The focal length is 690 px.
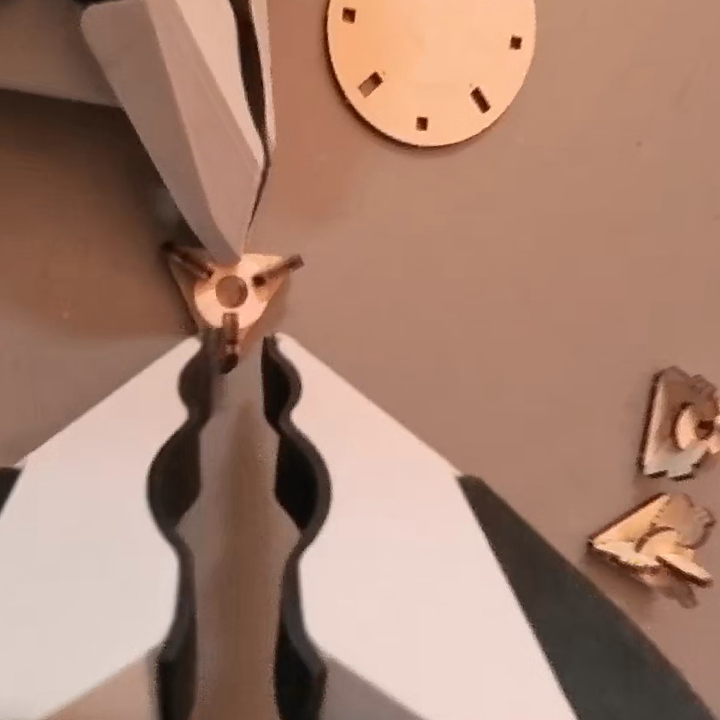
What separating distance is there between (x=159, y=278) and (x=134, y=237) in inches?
0.44

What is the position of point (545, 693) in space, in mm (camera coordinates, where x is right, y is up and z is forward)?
(17, -33, 69)

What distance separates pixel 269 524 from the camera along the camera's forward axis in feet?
0.595

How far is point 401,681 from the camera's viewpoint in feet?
0.221

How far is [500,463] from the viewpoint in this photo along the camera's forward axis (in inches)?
7.98

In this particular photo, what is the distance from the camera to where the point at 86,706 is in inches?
2.36

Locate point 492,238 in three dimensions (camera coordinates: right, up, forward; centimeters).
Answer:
(3.2, 3.1, 19.2)

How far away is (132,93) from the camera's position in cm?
11.1

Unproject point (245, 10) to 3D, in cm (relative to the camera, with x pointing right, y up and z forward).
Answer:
(-2.3, 6.6, 13.3)

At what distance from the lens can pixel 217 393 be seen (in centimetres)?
17.2

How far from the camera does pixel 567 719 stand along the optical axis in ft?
0.219

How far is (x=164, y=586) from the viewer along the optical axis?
7.3cm

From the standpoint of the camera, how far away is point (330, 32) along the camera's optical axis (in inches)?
6.56
